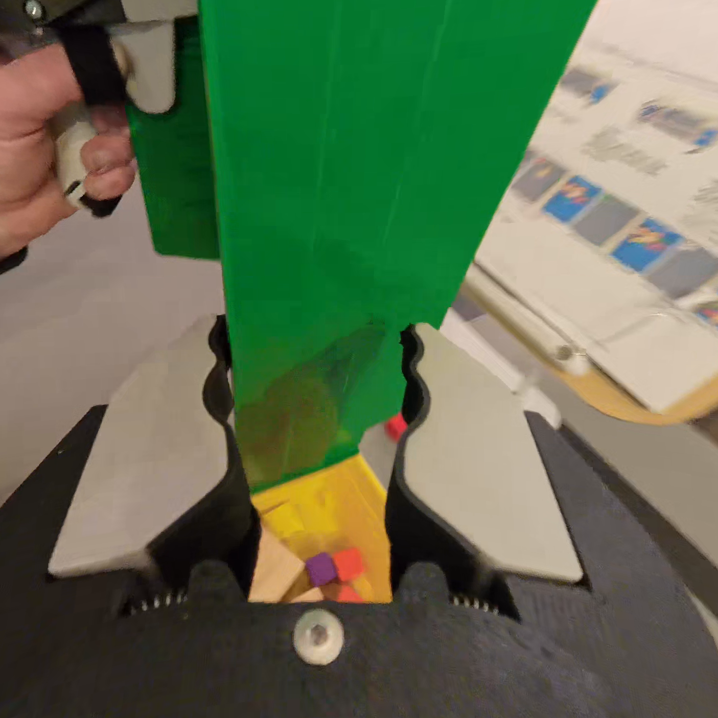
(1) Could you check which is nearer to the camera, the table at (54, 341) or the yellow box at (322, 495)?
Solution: yellow box
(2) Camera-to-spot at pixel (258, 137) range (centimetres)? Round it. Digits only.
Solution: 8
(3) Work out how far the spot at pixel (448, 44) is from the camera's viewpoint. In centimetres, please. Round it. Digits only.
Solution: 9
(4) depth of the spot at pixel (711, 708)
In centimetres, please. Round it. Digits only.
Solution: 5
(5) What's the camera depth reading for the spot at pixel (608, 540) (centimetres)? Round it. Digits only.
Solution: 7
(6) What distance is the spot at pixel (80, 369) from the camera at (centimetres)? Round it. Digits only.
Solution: 42
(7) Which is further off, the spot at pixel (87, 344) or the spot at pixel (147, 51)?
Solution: spot at pixel (87, 344)
